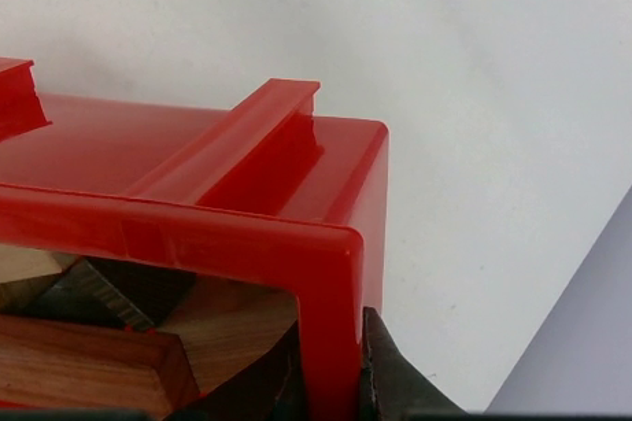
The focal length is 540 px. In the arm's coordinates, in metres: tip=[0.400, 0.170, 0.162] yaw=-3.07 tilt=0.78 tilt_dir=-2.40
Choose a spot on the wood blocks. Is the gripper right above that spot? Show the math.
Wood blocks: pixel (48, 361)
Going straight down, the gripper lands at: (161, 186)
Offset right in the image: about -0.068 m
Offset up in the image: about -0.019 m
Image right, in the arm's axes = (cos(yaw), sin(yaw)) = (cos(-3.07), sin(-3.07)) = (-0.997, -0.072)
Image up, in the arm's axes = (-sin(yaw), cos(yaw)) = (0.072, -0.997)
Move = offset right * image right + offset up * image up = -0.068 * (-0.997, -0.072) + (-0.019) * (0.072, -0.997) = (0.066, 0.024) m
Goal = tip + move = (0.400, 0.170) + (0.066, 0.024) = (0.466, 0.194) m
Length of the move = sqrt(0.066^2 + 0.024^2) = 0.070 m
Lined up (within 0.02 m)? 0.070 >= 0.02, so no
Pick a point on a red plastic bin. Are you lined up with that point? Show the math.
Red plastic bin: pixel (185, 172)
Going straight down, the gripper lands at: (161, 186)
Offset right in the image: about -0.037 m, after correcting for the viewing angle (in raw pixels, the point is right of the landing spot)
Offset up in the image: about 0.048 m
Image right, in the arm's axes = (cos(yaw), sin(yaw)) = (cos(-3.07), sin(-3.07)) = (-0.997, -0.072)
Image up, in the arm's axes = (-sin(yaw), cos(yaw)) = (0.072, -0.997)
Move = offset right * image right + offset up * image up = -0.037 * (-0.997, -0.072) + 0.048 * (0.072, -0.997) = (0.040, -0.045) m
Goal = tip + move = (0.400, 0.170) + (0.040, -0.045) = (0.440, 0.125) m
Length of the move = sqrt(0.040^2 + (-0.045)^2) = 0.060 m
Lined up (within 0.02 m)? 0.060 >= 0.02, so no
